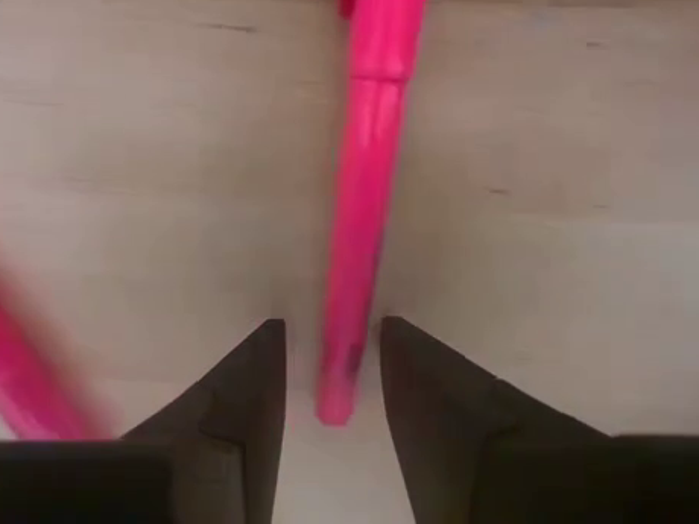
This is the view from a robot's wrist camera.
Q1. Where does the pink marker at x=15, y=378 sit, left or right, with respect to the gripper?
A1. left

